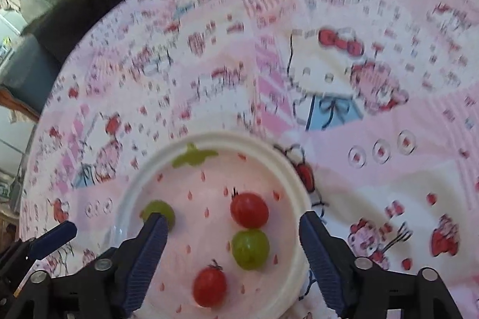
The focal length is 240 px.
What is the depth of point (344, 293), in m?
0.063
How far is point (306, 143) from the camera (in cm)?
19.1
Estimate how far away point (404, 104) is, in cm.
16.6
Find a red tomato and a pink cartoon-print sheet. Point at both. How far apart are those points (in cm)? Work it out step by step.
Red tomato: pixel (248, 209), depth ≈ 18.9 cm
Pink cartoon-print sheet: pixel (388, 57), depth ≈ 19.1 cm
Offset across the image ≈ 19.8 cm
Depth offset = 19.1 - 18.9 = 0.2 cm
Straight-line distance = sqrt(offset across the image^2 + depth offset^2) = sqrt(19.8^2 + 0.2^2) = 19.8 cm
